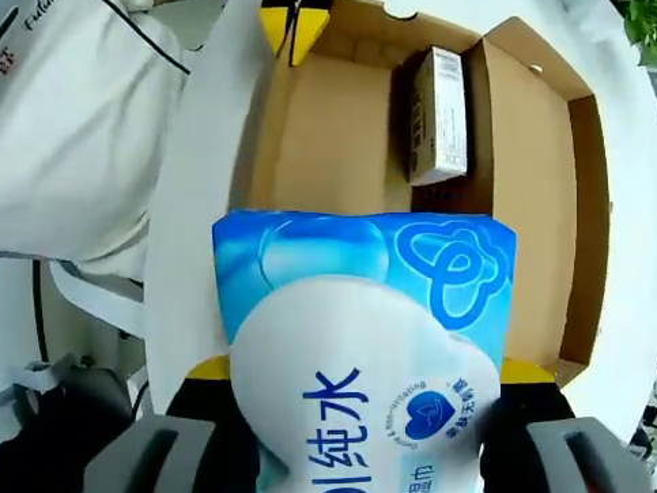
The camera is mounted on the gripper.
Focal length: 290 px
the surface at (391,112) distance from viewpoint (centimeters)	25.4
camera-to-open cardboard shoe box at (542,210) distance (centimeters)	18.8
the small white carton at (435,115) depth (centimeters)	19.3
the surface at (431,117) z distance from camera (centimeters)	20.0
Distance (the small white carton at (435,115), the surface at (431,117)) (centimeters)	0.8
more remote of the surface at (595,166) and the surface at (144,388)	surface at (144,388)
